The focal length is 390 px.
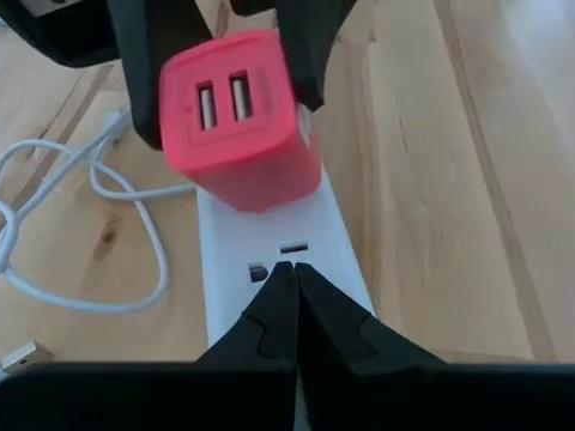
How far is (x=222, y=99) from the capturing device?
3.14 inches

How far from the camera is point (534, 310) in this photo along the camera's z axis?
12.1 centimetres

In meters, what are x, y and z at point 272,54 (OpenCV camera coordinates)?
(-0.003, -0.033, 0.080)

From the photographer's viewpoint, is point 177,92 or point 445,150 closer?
point 177,92

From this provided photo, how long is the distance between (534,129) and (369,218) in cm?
8.5

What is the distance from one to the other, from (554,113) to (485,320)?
0.353 feet

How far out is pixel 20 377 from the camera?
0.03 meters

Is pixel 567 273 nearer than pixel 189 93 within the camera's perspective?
No

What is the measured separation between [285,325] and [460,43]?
0.20 metres

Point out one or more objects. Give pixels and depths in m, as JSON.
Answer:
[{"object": "red charger", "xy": [238, 120], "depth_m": 0.079}]

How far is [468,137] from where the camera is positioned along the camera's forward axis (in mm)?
167

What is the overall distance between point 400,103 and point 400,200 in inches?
2.25

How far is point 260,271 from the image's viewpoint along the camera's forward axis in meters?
0.10

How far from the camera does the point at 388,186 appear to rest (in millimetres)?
153

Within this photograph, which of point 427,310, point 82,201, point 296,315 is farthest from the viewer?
point 82,201

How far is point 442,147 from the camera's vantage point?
0.540 feet

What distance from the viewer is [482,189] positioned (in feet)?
0.49

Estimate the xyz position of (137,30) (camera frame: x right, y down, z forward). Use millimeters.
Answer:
(-35, -43, 88)
